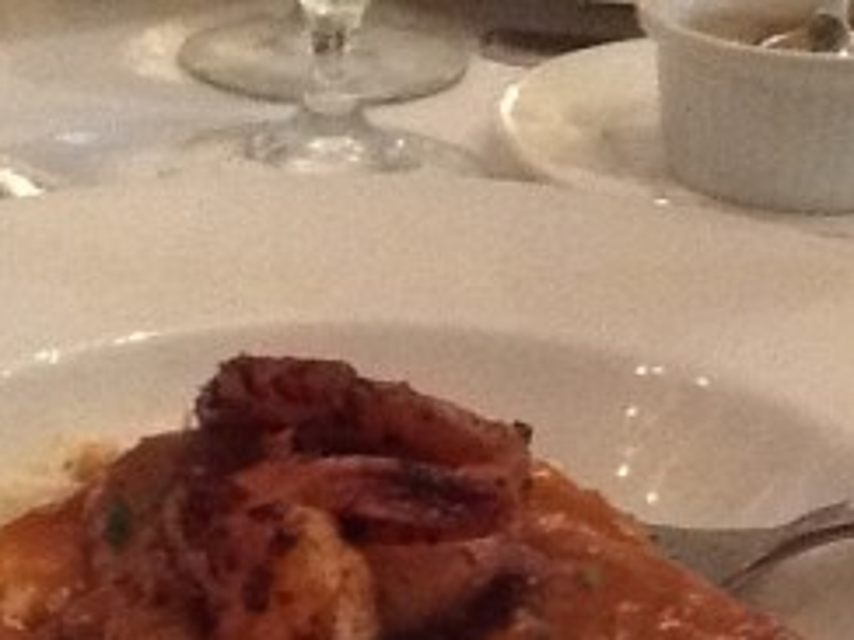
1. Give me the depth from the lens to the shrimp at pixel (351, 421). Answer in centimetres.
Its depth is about 56 centimeters.
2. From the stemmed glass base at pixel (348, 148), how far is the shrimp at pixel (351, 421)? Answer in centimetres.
About 25 centimeters.
